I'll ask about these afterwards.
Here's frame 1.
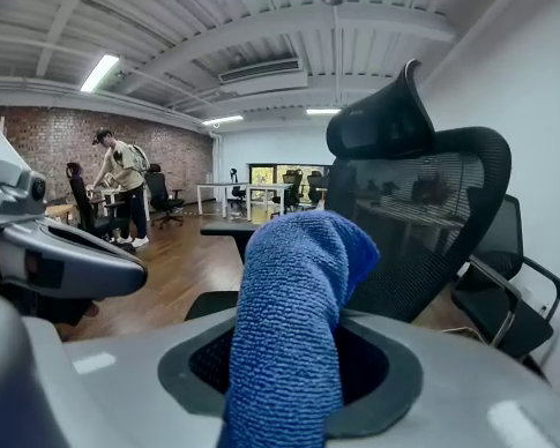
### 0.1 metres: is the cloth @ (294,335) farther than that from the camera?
No

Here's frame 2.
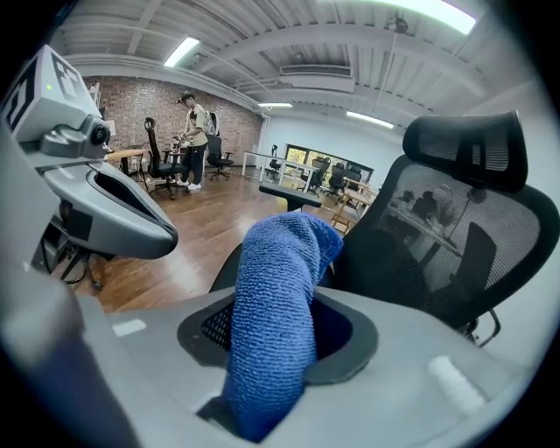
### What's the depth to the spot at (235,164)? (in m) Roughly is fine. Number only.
5.0

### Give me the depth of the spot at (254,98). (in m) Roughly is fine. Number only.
3.7

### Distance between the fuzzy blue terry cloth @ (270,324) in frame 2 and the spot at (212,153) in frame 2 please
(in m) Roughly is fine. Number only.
3.7

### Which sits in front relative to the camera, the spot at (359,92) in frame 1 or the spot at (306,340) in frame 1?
spot at (306,340) in frame 1

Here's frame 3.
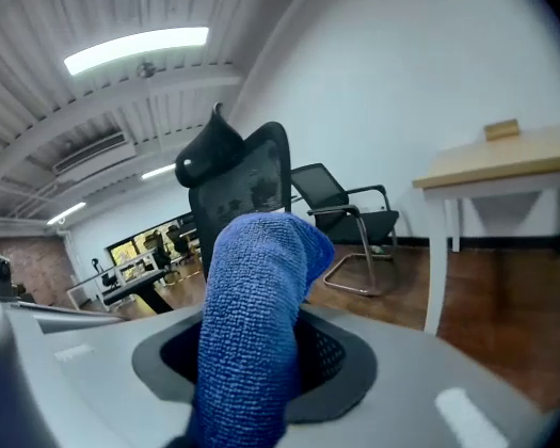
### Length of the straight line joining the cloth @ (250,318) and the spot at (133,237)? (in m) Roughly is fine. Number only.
5.6

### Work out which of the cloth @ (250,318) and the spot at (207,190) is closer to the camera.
cloth @ (250,318)

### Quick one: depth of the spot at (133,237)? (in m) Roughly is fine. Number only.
3.6

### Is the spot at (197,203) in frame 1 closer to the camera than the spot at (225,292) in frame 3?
No

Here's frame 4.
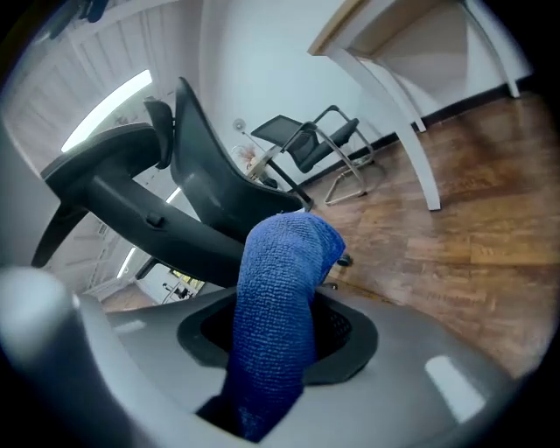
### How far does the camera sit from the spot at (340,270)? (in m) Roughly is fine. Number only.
0.6

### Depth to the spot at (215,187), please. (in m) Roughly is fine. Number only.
0.4

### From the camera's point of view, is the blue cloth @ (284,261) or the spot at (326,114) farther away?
spot at (326,114)

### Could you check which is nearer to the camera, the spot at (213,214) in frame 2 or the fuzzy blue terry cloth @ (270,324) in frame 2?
fuzzy blue terry cloth @ (270,324) in frame 2

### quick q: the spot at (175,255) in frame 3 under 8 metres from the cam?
Yes

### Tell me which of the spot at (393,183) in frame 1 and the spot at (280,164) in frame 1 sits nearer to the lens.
spot at (393,183) in frame 1

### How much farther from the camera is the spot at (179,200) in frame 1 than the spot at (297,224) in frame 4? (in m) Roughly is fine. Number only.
3.2

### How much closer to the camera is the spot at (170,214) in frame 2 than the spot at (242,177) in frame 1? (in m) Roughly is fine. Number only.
4.3

